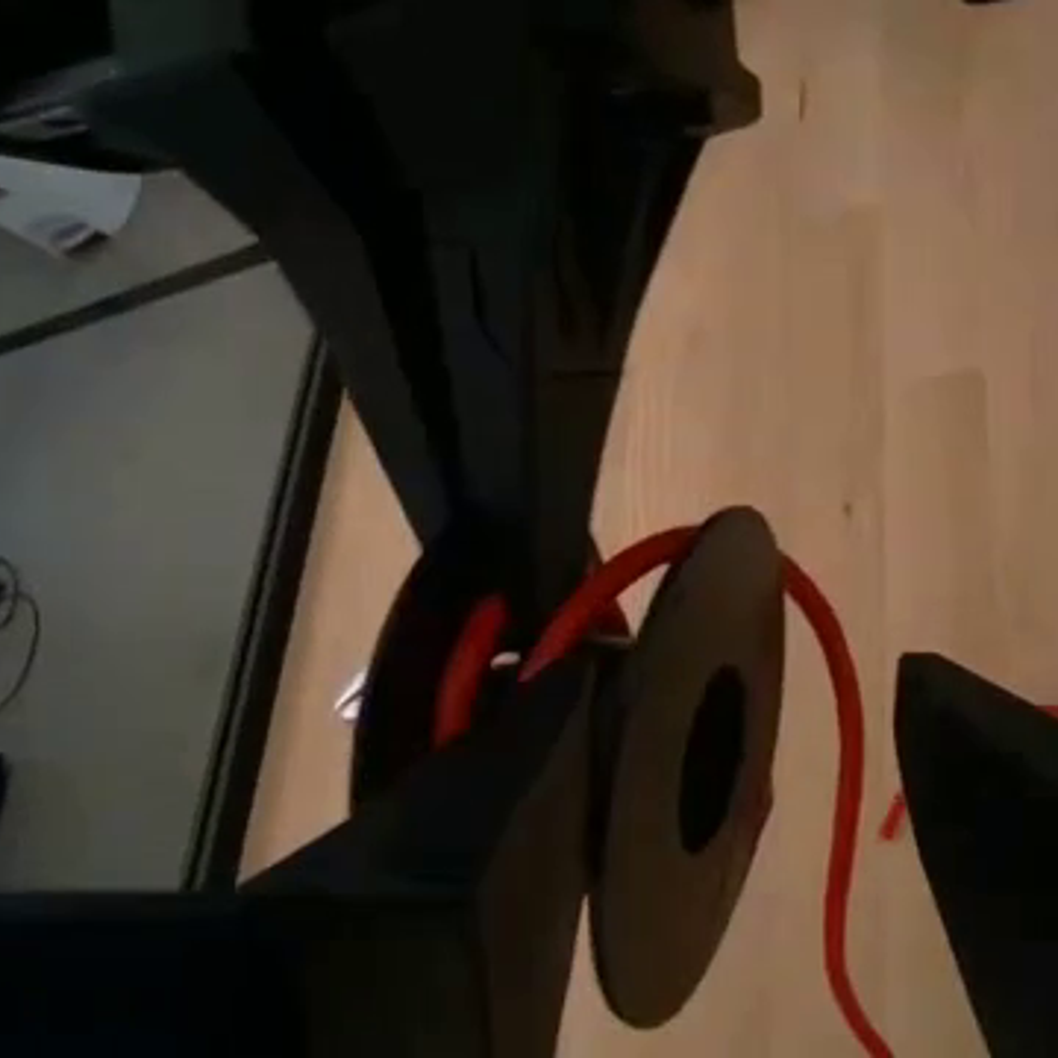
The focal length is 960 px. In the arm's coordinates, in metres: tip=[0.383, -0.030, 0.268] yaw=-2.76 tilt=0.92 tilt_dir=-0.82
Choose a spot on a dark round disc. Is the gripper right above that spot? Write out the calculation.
Dark round disc: at (683, 759)
Where the gripper would land: (1032, 922)
Error right in the picture ≈ -0.014 m
Error up in the picture ≈ -0.002 m
Picture right, in the arm's axes = (cos(yaw), sin(yaw)) = (cos(-2.76), sin(-2.76)) = (-0.928, -0.372)
Picture up, in the arm's axes = (-sin(yaw), cos(yaw)) = (0.372, -0.928)
Move = error right · picture right + error up · picture up = -0.014 · (-0.928, -0.372) + (-0.002) · (0.372, -0.928) = (0.012, 0.007) m
Goal = tip + move = (0.383, -0.030) + (0.012, 0.007) = (0.395, -0.023) m
Distance to move = √(0.012² + 0.007²) = 0.014 m
Lined up (within 0.02 m)? 0.014 < 0.02, so yes
